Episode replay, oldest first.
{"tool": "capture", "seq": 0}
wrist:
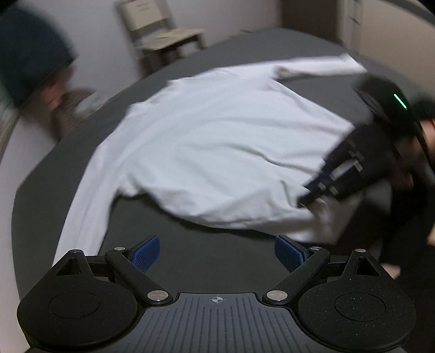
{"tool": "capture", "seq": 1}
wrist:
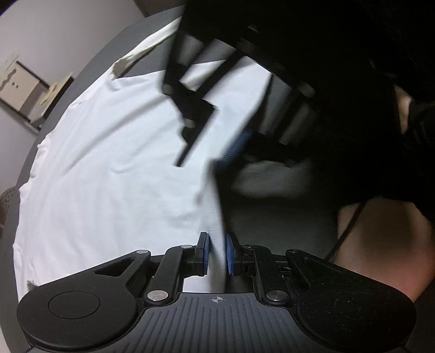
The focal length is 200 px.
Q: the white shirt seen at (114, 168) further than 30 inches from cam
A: no
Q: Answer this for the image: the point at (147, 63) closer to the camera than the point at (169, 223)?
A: no
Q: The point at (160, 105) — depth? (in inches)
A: ~13.7 inches
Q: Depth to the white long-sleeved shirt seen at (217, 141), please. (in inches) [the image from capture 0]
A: ~13.8 inches
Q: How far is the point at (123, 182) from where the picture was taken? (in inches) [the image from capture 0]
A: ~13.7 inches
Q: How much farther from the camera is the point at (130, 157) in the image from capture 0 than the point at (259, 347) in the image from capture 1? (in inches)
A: 13.2 inches
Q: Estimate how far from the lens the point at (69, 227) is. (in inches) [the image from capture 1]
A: ~12.5 inches
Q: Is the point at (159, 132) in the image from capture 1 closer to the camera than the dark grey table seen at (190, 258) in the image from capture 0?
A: no
